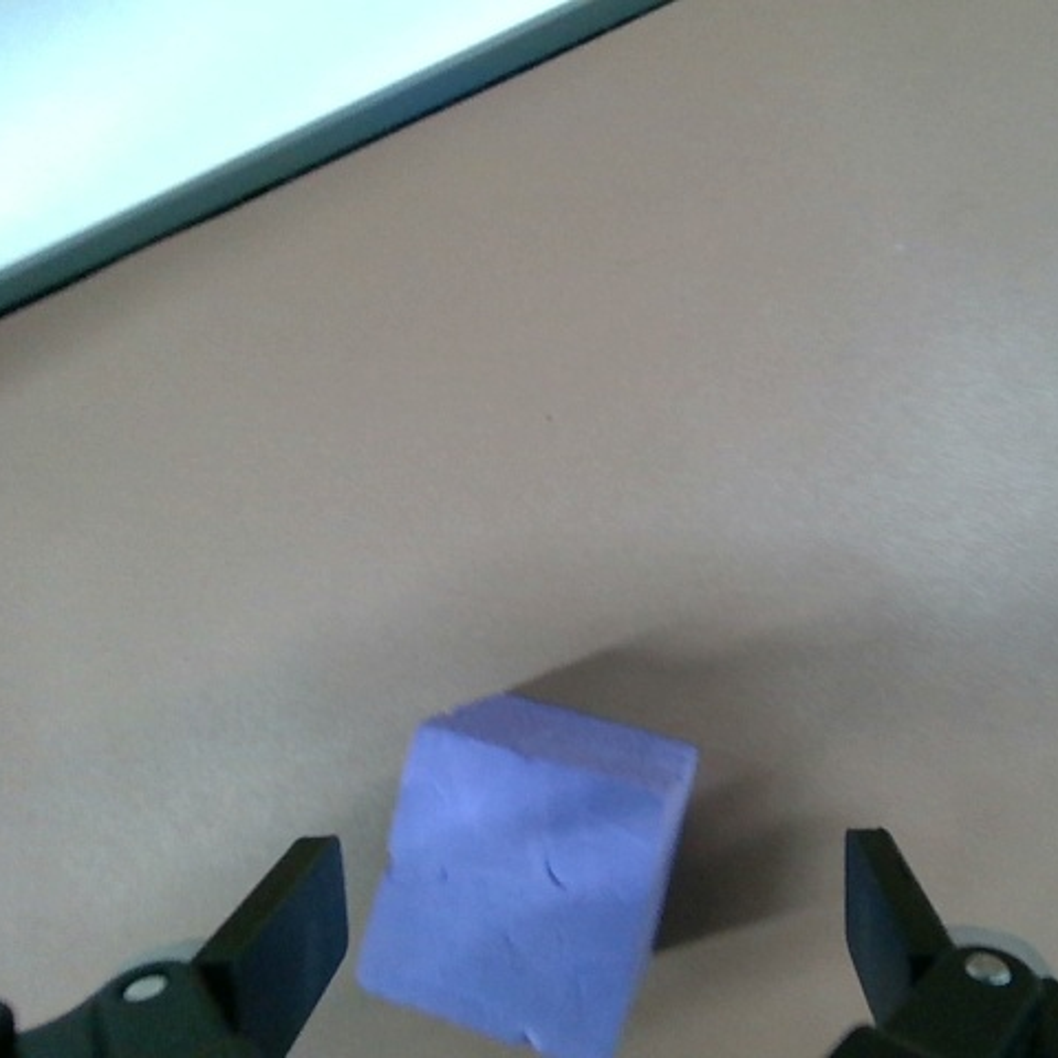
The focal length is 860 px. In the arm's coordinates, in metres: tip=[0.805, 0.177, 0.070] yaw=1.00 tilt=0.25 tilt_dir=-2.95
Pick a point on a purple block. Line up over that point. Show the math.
Purple block: pixel (538, 816)
Where the gripper would land: (617, 816)
Offset right in the image ≈ -0.017 m
Offset up in the image ≈ -0.001 m
Image right, in the arm's axes = (cos(yaw), sin(yaw)) = (cos(1.00), sin(1.00)) = (0.540, 0.841)
Image up, in the arm's axes = (-sin(yaw), cos(yaw)) = (-0.841, 0.540)
Move = offset right * image right + offset up * image up = -0.017 * (0.540, 0.841) + (-0.001) * (-0.841, 0.540) = (-0.008, -0.015) m
New position = tip + move = (0.805, 0.177) + (-0.008, -0.015) = (0.797, 0.162) m
Distance to move = sqrt((-0.008)^2 + (-0.015)^2) = 0.017 m
Lined up before the move (within 0.02 m)? 0.017 < 0.02, so yes
